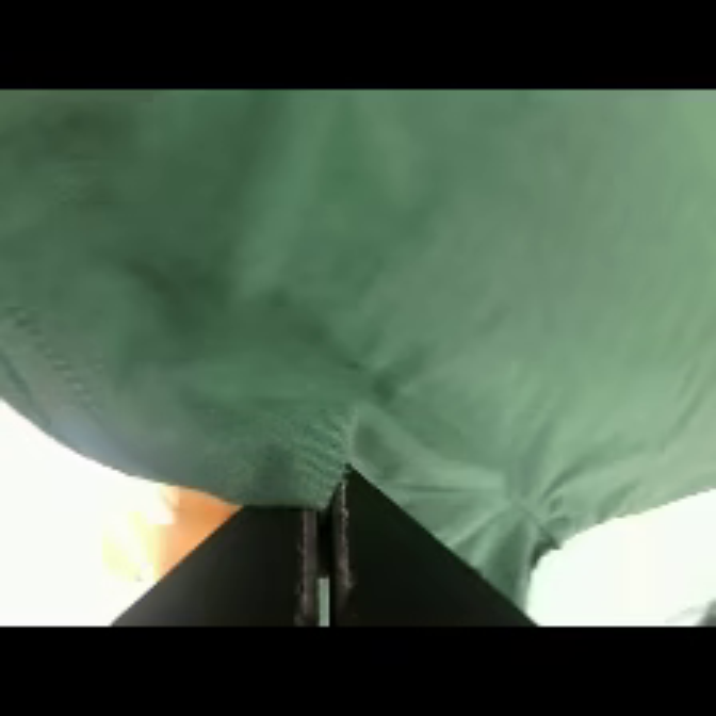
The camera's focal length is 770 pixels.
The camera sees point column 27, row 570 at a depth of 172 millimeters.
